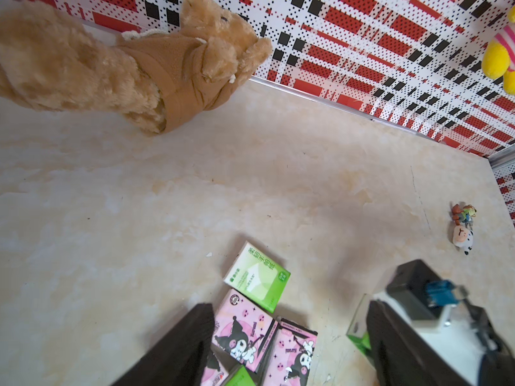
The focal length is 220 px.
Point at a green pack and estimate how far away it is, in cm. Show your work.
Location: (255, 276)
Edges: (235, 261), (281, 293)
Size in the image = sqrt((281 - 235)^2 + (293 - 261)^2) = 56 px
Actual size: about 7.2 cm
Distance = focal length * actual size / size in the image = 220 * 7.2 / 56 = 28.3 cm
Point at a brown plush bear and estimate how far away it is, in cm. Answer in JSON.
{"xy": [159, 78], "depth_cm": 24.0}
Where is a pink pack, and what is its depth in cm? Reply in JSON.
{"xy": [245, 328], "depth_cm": 25.3}
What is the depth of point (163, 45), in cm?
25.1
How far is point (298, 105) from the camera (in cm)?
45.9
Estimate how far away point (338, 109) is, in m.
0.505
